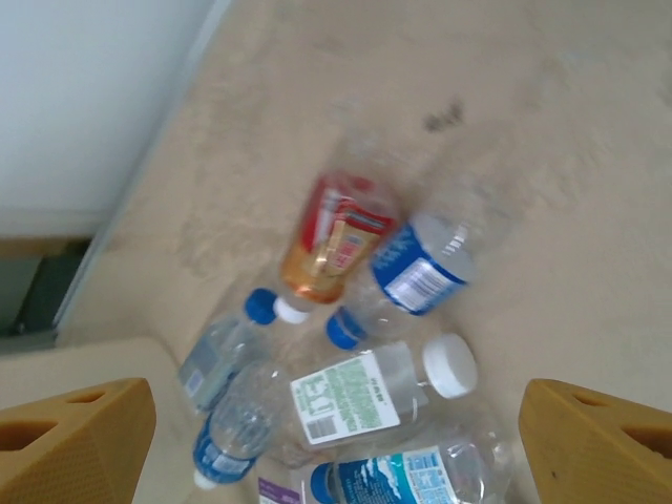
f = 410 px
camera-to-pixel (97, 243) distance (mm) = 665
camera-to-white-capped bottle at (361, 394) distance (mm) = 301
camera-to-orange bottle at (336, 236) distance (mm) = 288
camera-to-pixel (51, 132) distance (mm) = 551
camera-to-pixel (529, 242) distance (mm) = 265
